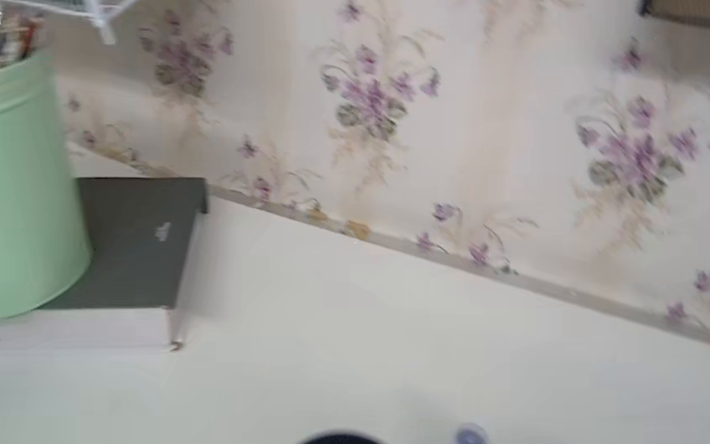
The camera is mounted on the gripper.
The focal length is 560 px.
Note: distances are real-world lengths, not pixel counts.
How far is the spot at pixel (x=234, y=214) located from the spot at pixel (x=447, y=284)? Tell me briefly.
22.0 cm or so.
Which object has the greater depth, the spot at pixel (x=665, y=346) or the spot at pixel (x=234, y=214)? Tell me briefly.
The spot at pixel (x=234, y=214), I'd say.
Which one's further back, the spot at pixel (x=101, y=227) or the spot at pixel (x=289, y=410)? Answer in a sentence.
The more distant is the spot at pixel (x=101, y=227).
What's the range from the camera to the spot at pixel (x=447, y=284)? Tell me briefly.
Somewhere near 50.9 cm.
